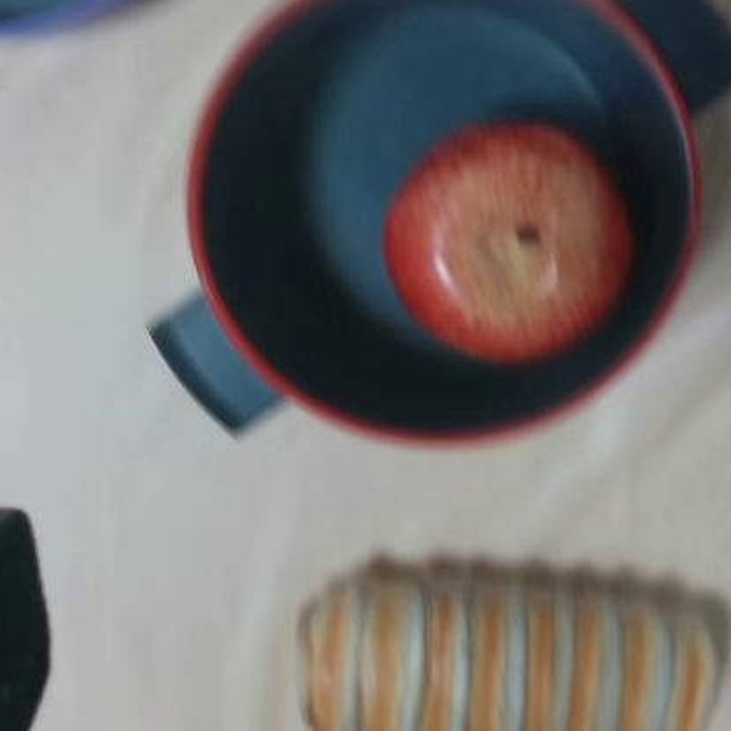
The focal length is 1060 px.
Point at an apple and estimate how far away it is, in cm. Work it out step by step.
Location: (505, 232)
Opposite edges: (424, 327), (595, 156)
Size in pixels = √((595 − 424)² + (327 − 156)²) = 242 px
Real size ≈ 7.1 cm
Distance = focal length × real size ÷ size in pixels = 1060 × 7.1 ÷ 242 = 31.1 cm
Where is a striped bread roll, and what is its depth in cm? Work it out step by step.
Location: (409, 651)
Opposite edges: (302, 652), (714, 652)
Size in pixels = 714 − 302 = 412 px
Real size ≈ 14.1 cm
Distance = focal length × real size ÷ size in pixels = 1060 × 14.1 ÷ 412 = 36.3 cm
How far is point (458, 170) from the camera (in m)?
0.306
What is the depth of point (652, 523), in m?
0.391
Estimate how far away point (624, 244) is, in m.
0.314
